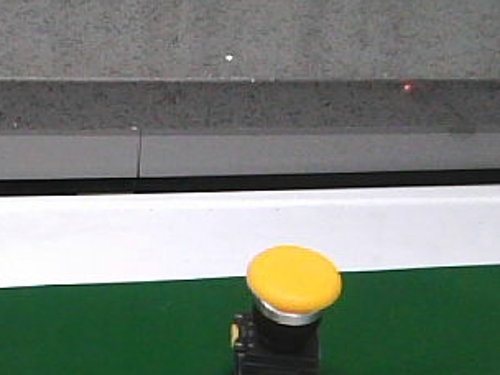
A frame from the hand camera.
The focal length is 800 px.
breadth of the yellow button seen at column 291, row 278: 4cm
